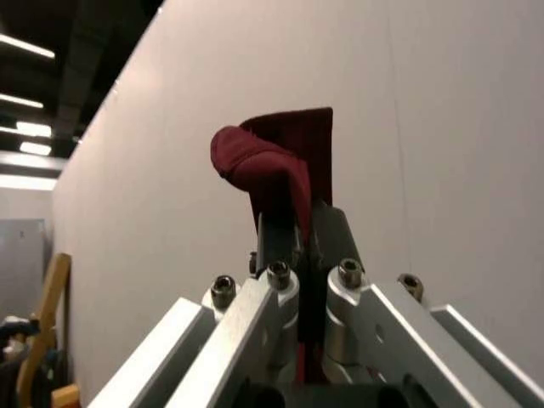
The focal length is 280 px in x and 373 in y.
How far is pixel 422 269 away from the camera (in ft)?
1.744

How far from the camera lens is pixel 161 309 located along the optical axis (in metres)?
1.438

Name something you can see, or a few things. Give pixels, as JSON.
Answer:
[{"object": "red cloth", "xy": [272, 166]}]
